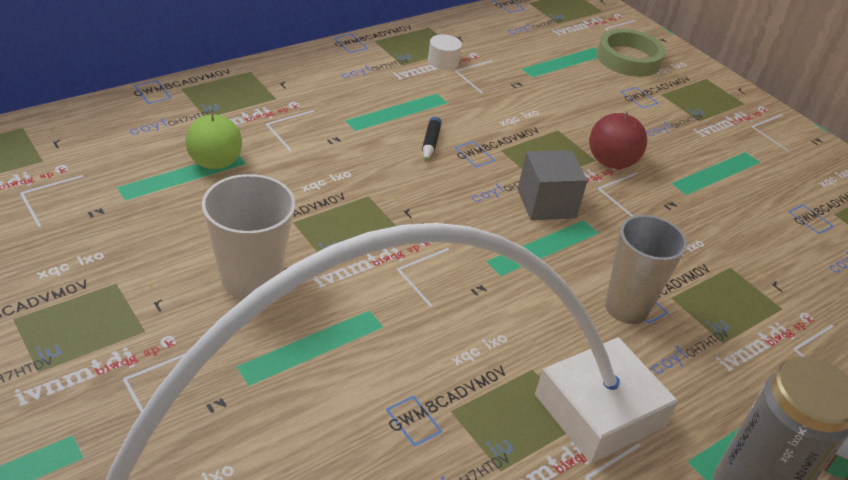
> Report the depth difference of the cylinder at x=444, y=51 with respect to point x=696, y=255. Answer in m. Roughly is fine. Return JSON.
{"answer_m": 0.22}
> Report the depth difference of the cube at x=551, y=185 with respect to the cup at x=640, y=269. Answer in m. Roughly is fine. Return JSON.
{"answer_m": 0.13}
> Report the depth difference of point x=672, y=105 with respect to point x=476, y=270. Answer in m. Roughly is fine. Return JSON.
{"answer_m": 0.29}
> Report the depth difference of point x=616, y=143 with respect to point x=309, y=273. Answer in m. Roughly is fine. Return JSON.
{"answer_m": 0.60}
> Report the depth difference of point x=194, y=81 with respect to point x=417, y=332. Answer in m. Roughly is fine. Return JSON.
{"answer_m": 0.28}
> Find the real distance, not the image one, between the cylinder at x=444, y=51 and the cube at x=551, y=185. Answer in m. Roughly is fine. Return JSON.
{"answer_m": 0.33}
